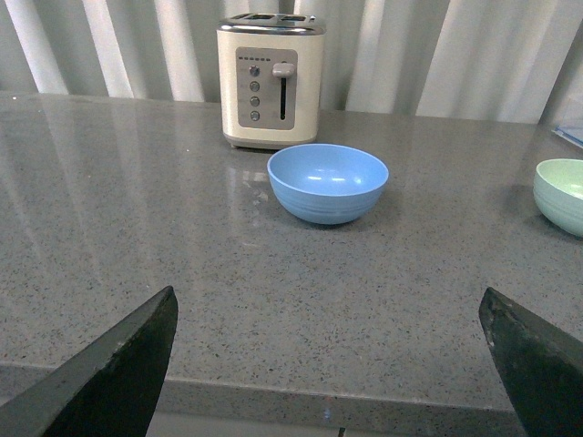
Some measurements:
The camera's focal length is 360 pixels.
Tell me how far into the scene the surface at (345, 196) sits, measured from the camera. (in millimetres) 346mm
how far is it the speckled grey table at (138, 228) to the glossy sky-blue round bowl at (328, 182)
(in millimetres) 233mm
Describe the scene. A grey stone-like countertop holds a cream and silver toaster near the back, with a blue bowl in front of it and a pale green bowl at the right edge. Light-coloured curtains hang behind the counter. Two dark gripper fingers reach in from the lower corners.
Compare the speckled grey table at (138, 228) with the glossy sky-blue round bowl at (328, 182): which one is closer to the camera? The speckled grey table
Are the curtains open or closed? The curtains are drawn closed across the background.
Estimate depth: the surface at (434, 207). (in millimetres) 447mm
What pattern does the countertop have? The countertop has a fine speckled pattern, like stone.
